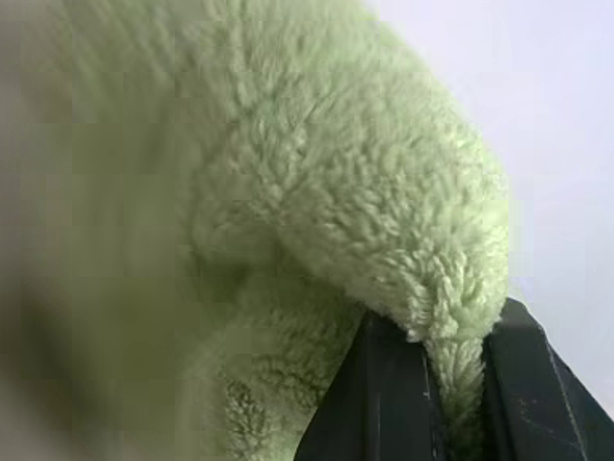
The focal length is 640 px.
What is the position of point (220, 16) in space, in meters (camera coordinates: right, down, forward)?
(-0.011, -0.028, 0.086)

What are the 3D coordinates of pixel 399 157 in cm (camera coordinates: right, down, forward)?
(1.1, -0.9, 7.5)

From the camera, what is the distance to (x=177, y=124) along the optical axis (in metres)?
0.091

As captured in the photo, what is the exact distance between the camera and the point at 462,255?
0.228 ft

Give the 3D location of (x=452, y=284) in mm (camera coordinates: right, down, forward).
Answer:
(16, 6, 68)

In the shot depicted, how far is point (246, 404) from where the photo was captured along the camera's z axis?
0.311 ft

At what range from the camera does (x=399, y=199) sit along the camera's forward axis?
0.238 ft

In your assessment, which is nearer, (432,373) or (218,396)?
(432,373)

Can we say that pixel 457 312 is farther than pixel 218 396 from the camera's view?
No

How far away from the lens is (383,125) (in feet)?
0.254

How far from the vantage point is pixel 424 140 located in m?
0.076

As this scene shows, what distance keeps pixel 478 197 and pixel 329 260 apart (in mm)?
19

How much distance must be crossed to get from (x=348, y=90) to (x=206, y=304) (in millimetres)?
43

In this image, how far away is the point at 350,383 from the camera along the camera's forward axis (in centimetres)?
6.8

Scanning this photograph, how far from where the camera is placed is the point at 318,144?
3.13 inches

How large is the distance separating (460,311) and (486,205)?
0.044 feet

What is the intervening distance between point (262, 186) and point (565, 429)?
0.153ft

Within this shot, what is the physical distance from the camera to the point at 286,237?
81mm
